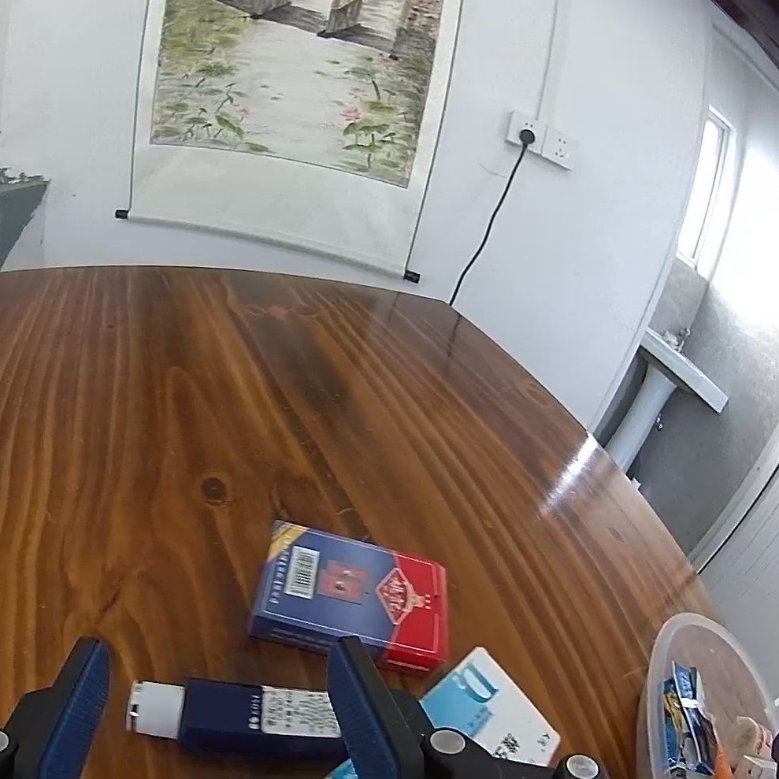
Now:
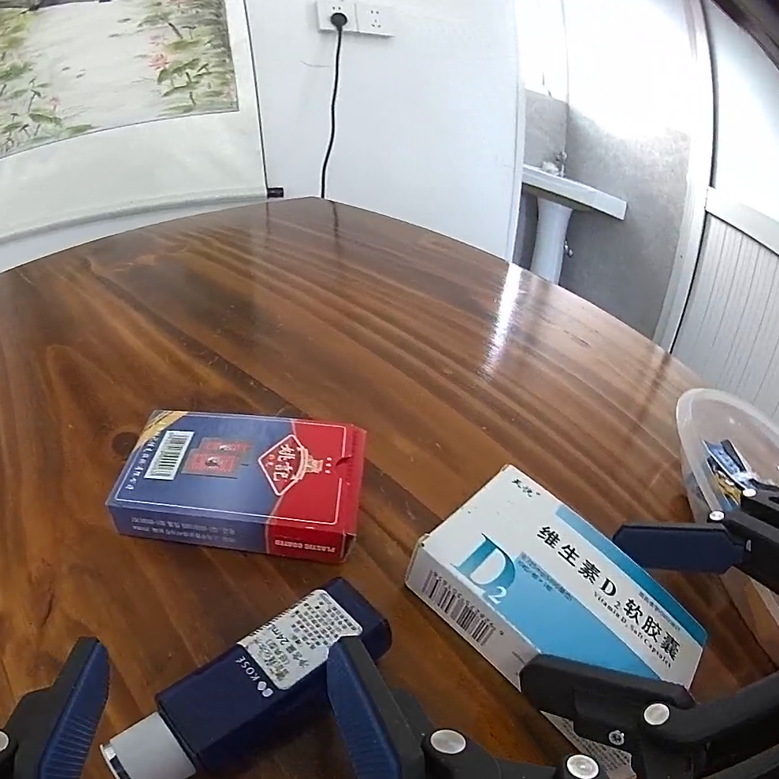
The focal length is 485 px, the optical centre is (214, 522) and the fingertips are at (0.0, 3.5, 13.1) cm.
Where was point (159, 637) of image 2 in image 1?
[190, 653]
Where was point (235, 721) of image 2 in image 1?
[223, 727]
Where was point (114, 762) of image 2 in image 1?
[133, 707]
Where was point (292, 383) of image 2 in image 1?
[359, 487]
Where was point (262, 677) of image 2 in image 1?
[258, 715]
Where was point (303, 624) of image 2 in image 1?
[308, 705]
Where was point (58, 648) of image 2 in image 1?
[111, 632]
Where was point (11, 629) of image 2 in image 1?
[77, 603]
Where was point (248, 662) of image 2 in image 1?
[257, 701]
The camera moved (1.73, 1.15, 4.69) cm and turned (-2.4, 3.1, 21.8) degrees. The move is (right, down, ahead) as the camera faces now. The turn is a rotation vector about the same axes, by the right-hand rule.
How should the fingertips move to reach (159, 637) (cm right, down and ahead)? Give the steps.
Same point in image 1: (190, 653)
Lens distortion: small
Corrected for the turn = (190, 653) rotated by (2.4, -3.1, -21.8) degrees = (211, 637)
Shift in x = 211 - 159 = 52 px
Pixels from centre = 211 - 214 = -3 px
Depth = (focal length * move right - pixels from centre * move ahead) / shift = (485 * 1.73 - (-3) * 4.69) / 52 = (839.05 - (-14.07)) / 52 = 853.12 / 52 = 16.4 cm
Right of the camera = (x - centre x) * depth / focal length = (159 - 214) * 16.4 / 485 = -1.9 cm
Down from the camera = (y - centre y) * depth / focal length = (637 - 522) * 16.4 / 485 = 3.9 cm
Offset = (right, down, depth) - fingertips = (-1.9, 3.9, 16.4) - (0.0, 3.5, 13.1) = (-1.9, 0.4, 3.3) cm
Between the fingers? no
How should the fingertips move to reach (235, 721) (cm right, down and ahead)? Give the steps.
Same point in image 1: (223, 727)
Lens distortion: too large to triangulate
Depth: about 11.6 cm
Right of the camera: about 0.6 cm
Down from the camera: about 5.0 cm
Offset = (right, down, depth) - fingertips = (0.6, 5.0, 11.6) - (0.0, 3.5, 13.1) = (0.6, 1.5, -1.5) cm
Between the fingers? maybe
